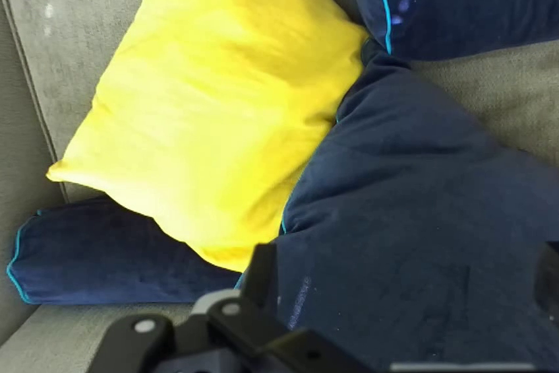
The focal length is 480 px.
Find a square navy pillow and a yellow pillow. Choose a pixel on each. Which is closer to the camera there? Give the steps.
Square navy pillow: at (440, 220), depth ≈ 48.7 cm
Yellow pillow: at (217, 108), depth ≈ 55.5 cm
Depths: 48.7 < 55.5
Answer: square navy pillow
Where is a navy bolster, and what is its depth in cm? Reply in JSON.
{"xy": [114, 257], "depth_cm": 68.8}
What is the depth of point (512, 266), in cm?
48.6
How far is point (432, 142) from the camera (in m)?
0.525
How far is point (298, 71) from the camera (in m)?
0.552
